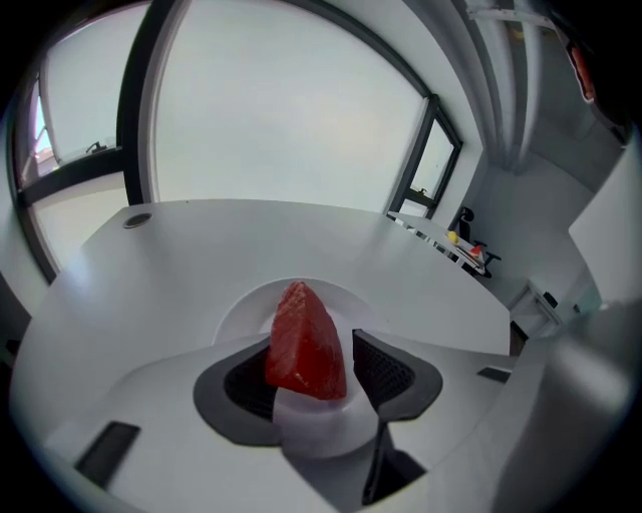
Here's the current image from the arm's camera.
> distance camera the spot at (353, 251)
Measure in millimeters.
335 millimeters.
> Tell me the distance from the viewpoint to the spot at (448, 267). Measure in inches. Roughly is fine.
16 inches or so.
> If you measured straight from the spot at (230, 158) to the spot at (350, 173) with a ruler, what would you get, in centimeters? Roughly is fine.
That's roughly 68 centimeters.
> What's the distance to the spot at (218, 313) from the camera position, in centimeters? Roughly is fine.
The camera is 15 centimeters from the spot at (218, 313).
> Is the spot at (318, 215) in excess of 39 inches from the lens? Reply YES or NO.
NO
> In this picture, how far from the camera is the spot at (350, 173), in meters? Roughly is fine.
Its depth is about 0.88 meters.
